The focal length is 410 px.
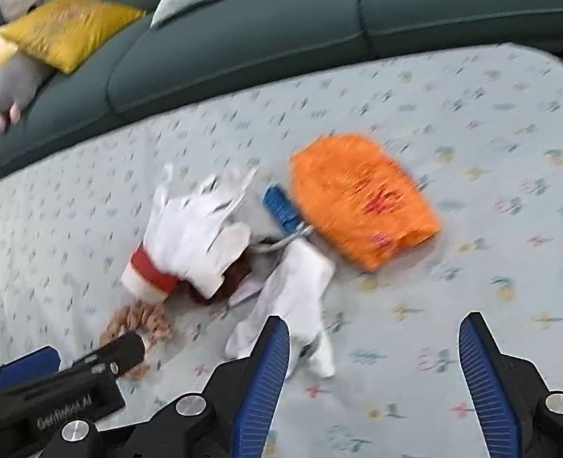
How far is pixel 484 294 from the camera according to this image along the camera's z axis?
0.248m

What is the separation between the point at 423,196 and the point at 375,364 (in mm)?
141

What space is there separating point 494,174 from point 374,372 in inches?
7.30

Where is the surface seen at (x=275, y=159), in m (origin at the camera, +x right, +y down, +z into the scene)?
(-0.007, -0.070, 0.415)

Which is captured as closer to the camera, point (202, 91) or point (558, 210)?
point (558, 210)

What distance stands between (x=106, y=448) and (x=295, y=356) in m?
0.208

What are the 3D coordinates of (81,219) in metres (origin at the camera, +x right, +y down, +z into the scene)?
(-0.272, -0.012, 0.506)

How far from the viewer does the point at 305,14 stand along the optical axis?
804 millimetres

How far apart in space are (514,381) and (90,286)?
1.417 ft

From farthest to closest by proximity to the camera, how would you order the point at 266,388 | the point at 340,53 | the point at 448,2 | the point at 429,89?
1. the point at 340,53
2. the point at 448,2
3. the point at 429,89
4. the point at 266,388

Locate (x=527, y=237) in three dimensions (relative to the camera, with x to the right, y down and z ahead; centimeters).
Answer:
(17.4, 0.7, 25.6)

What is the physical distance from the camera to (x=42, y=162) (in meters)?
0.697

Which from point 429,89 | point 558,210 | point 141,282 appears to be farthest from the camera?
point 429,89

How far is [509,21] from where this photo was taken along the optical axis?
26.55 inches

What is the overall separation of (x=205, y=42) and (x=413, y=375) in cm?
88.3

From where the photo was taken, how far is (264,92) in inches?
19.95

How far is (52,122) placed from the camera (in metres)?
1.110

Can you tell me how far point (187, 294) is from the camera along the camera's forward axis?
355mm

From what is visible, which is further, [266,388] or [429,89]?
[429,89]

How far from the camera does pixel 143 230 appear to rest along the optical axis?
435 millimetres

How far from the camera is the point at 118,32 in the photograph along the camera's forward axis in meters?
1.250

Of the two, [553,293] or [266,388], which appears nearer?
[266,388]

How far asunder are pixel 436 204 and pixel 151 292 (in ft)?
0.811
